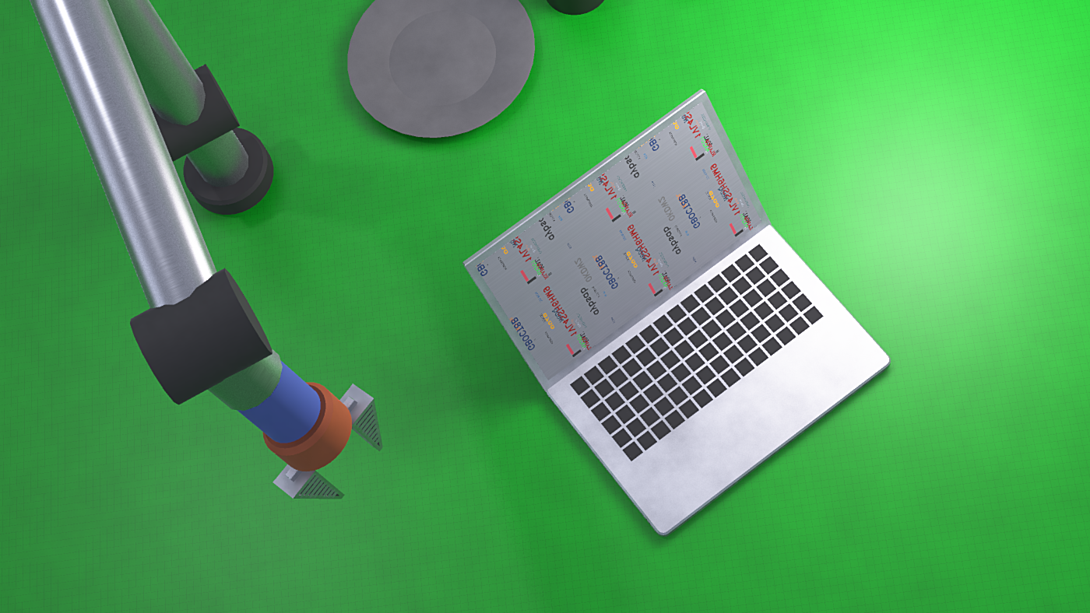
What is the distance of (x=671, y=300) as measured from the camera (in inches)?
77.53

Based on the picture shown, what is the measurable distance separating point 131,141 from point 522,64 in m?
0.762

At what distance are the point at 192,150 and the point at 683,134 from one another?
1.764ft

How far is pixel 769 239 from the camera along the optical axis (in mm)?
1981

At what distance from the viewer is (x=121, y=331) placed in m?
2.058

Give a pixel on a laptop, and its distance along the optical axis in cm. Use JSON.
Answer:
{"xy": [673, 317], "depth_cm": 196.1}

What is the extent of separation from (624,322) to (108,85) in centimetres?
71.2

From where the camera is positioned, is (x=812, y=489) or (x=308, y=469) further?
(x=812, y=489)

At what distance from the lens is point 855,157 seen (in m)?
2.016

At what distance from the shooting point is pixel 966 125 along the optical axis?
79.22 inches

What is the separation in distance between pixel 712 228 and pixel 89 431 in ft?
2.412

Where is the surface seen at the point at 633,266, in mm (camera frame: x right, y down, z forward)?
(95, -43, 1931)

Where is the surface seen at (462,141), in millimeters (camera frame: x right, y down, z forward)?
(-97, -194, 2090)

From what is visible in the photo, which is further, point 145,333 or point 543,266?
point 543,266

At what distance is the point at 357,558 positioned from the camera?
192.1cm

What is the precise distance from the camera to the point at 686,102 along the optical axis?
1.878m

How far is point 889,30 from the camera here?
6.787 feet
